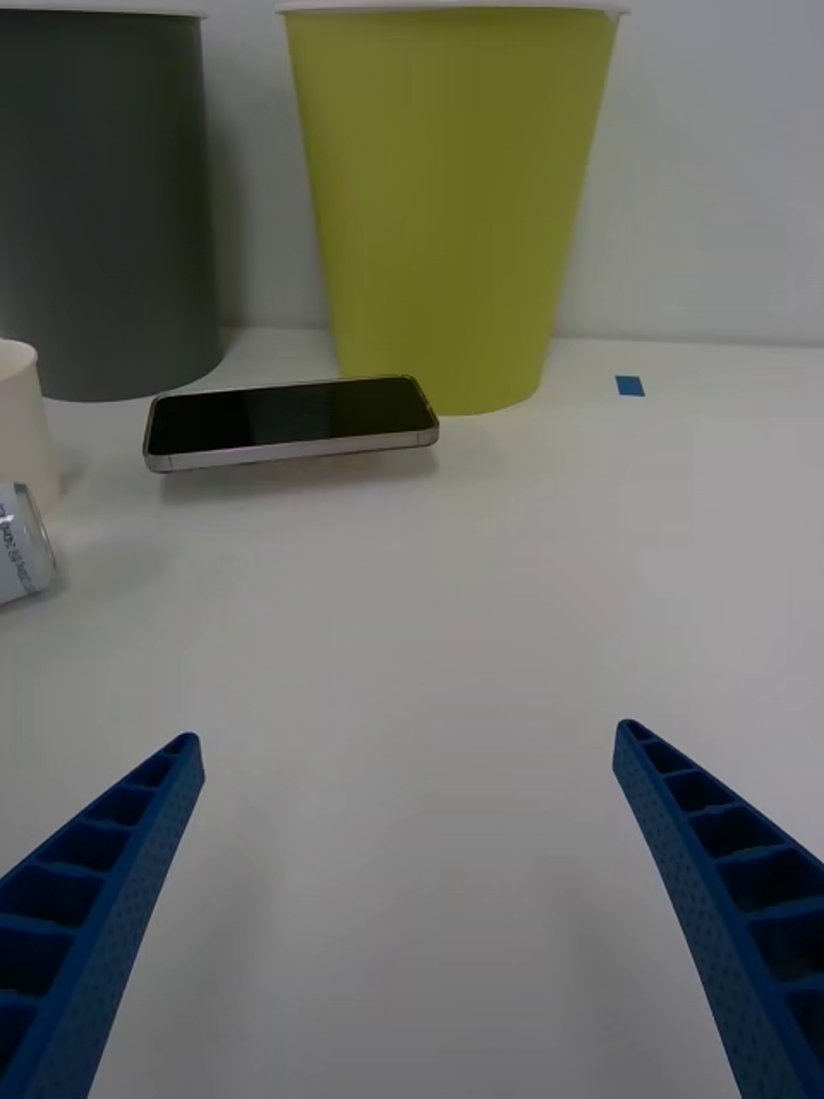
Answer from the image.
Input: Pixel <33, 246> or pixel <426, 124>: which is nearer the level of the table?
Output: pixel <33, 246>
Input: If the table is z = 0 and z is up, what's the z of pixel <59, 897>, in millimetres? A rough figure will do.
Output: 101
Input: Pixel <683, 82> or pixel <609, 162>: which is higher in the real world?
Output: pixel <683, 82>
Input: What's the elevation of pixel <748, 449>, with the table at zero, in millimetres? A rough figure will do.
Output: 0
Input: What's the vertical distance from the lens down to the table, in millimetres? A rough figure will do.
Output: 209
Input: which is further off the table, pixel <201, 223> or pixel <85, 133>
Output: pixel <85, 133>
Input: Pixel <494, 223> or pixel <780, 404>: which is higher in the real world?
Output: pixel <494, 223>
